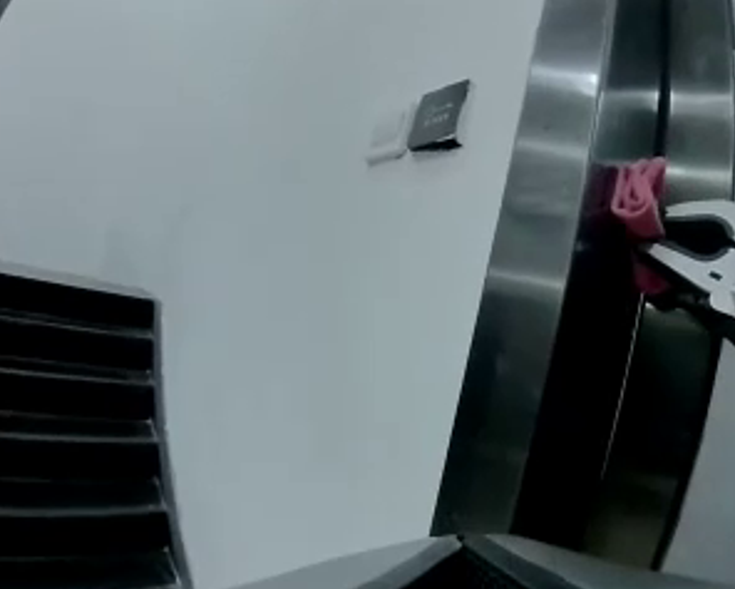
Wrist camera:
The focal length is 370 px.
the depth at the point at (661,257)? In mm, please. It's 261mm away.
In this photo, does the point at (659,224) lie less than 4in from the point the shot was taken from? no
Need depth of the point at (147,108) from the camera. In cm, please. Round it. It's about 212cm away.
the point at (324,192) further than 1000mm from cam no
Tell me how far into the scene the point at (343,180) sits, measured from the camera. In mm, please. Looks like 620mm.
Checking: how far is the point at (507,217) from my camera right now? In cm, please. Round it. That's 29cm.
